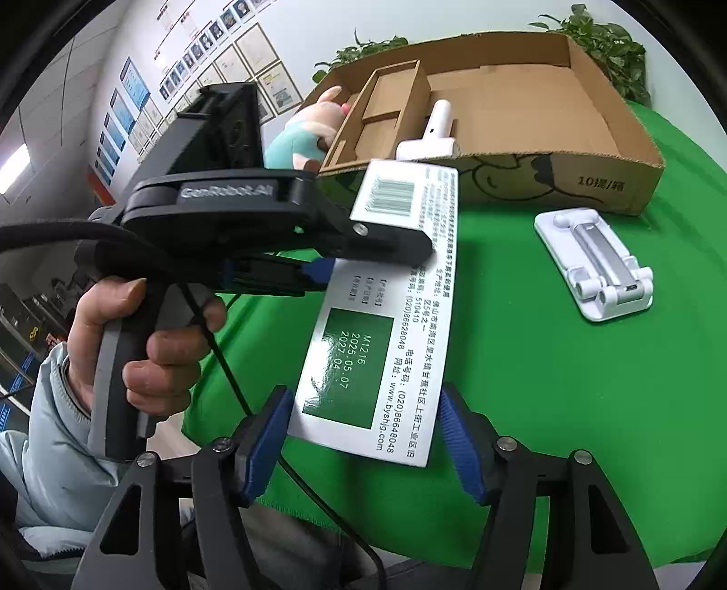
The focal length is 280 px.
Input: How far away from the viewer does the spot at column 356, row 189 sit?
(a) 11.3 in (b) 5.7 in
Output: (a)
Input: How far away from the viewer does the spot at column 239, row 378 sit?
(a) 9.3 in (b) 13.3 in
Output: (a)
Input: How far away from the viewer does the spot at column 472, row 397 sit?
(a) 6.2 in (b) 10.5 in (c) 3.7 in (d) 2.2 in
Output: (a)
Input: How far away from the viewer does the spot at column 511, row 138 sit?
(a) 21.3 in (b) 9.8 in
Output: (b)
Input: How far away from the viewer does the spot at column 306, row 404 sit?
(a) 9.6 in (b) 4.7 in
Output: (b)
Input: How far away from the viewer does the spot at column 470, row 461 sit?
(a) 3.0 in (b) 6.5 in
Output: (a)
